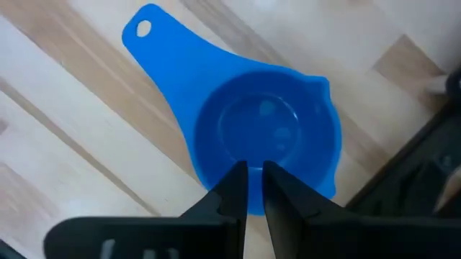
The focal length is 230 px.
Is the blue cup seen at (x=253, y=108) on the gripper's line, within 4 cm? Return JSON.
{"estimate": true}
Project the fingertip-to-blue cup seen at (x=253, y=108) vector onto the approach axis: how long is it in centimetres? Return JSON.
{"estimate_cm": 3.8}
